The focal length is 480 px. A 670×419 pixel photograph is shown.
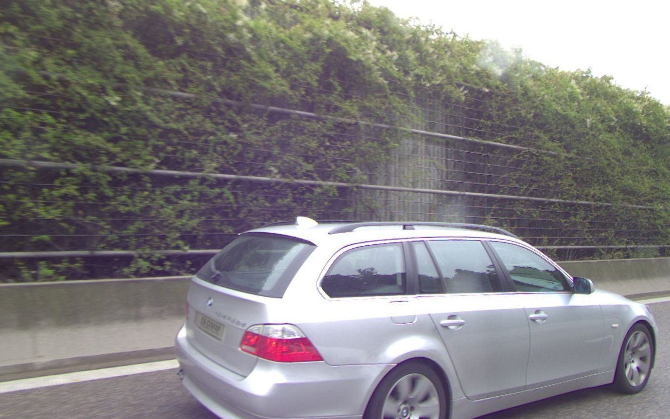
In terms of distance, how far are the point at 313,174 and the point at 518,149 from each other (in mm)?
5166

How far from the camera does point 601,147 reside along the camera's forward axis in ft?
38.5

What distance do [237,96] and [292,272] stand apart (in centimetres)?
446

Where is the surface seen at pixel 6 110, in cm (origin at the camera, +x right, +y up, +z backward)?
(-362, 105, -498)

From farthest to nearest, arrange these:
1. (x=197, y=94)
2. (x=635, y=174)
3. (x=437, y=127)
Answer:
(x=635, y=174) > (x=437, y=127) > (x=197, y=94)

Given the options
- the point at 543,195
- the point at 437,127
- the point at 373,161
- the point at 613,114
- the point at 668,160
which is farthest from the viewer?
the point at 668,160

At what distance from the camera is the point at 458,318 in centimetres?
335

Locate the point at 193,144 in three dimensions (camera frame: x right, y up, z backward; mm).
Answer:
(-1918, 840, -6330)

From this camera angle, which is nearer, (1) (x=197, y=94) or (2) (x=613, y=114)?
(1) (x=197, y=94)

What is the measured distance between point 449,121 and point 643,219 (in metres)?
7.74

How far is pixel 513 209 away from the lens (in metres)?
10.2

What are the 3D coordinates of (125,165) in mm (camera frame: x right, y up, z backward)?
(-2577, 525, -5690)

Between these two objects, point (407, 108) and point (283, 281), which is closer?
point (283, 281)

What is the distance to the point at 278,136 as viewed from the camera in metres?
7.27

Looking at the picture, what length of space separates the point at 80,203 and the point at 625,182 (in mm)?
12480

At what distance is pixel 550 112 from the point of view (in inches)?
434

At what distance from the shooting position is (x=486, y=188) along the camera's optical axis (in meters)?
10.2

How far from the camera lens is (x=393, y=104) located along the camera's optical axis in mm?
8026

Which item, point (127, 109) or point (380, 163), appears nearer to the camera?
point (127, 109)

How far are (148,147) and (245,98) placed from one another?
1665 millimetres

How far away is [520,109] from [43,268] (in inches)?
396

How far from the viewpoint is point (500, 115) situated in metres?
10.1

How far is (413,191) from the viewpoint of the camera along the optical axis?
29.8 ft
